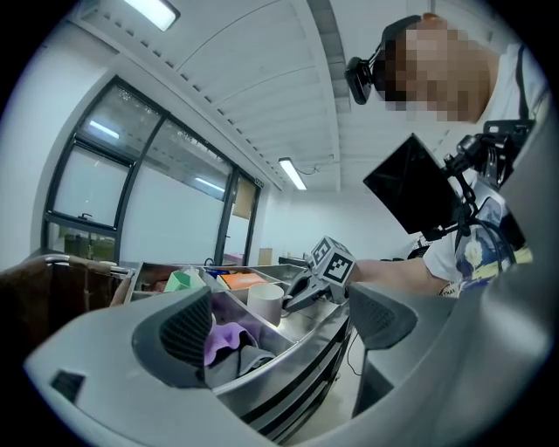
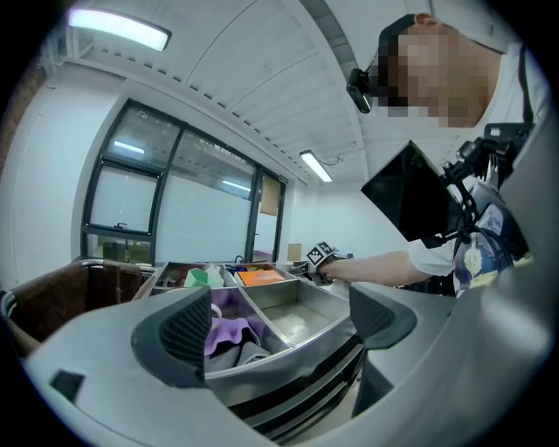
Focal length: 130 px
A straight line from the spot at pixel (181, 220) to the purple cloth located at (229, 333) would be 6 feet long.
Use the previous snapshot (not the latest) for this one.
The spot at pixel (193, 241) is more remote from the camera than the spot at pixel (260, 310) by 5 feet.
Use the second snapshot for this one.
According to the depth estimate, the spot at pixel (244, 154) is 8 feet from the camera.
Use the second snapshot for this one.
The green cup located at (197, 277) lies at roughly 1 foot from the camera.
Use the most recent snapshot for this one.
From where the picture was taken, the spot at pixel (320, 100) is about 4 feet away.
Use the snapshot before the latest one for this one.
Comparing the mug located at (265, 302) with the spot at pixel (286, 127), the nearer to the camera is the mug located at (265, 302).
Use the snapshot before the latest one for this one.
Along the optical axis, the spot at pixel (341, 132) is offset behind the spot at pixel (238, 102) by 1 foot.
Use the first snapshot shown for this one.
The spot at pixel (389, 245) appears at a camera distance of 8 feet.
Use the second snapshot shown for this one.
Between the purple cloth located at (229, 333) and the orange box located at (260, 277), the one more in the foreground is the purple cloth.
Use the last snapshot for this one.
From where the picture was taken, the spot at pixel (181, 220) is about 5 feet away.
